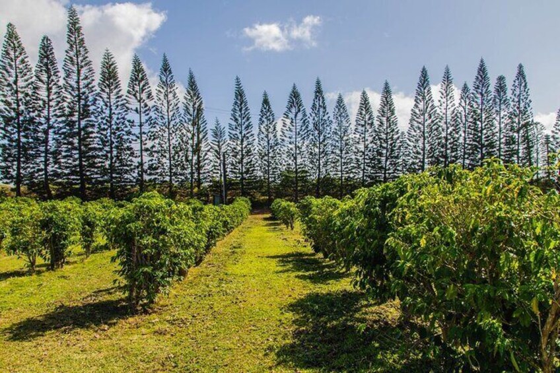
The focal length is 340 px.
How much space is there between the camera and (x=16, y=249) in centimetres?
844

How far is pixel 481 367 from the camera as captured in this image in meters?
2.32

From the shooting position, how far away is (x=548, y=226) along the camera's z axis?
1.86 metres

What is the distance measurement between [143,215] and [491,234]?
5.00 metres

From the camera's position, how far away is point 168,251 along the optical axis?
18.9ft

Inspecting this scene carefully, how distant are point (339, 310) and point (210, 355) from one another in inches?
94.2

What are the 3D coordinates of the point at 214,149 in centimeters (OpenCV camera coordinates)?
(-874, -497, 4516)

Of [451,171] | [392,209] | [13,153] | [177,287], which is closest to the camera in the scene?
[451,171]

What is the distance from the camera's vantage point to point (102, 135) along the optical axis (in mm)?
36125

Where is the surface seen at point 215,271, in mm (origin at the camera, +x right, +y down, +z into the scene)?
(-1748, 2294, 9125)

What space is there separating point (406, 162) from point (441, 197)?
4520 cm

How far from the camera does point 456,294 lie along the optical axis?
2.35m

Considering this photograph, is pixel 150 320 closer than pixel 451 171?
No

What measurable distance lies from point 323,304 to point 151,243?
315 centimetres

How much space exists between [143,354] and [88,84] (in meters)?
37.0

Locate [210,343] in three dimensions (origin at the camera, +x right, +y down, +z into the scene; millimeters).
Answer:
(-937, 2113, 4520)

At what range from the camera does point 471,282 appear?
2.33 metres

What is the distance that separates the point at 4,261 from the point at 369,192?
11.3 m

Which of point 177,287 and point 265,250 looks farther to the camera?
point 265,250

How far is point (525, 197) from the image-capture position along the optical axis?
2.12 metres

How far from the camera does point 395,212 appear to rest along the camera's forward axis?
3.49 meters

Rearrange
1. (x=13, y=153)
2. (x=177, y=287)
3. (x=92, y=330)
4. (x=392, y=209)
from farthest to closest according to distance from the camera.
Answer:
(x=13, y=153) > (x=177, y=287) > (x=92, y=330) > (x=392, y=209)

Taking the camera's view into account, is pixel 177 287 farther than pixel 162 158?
No
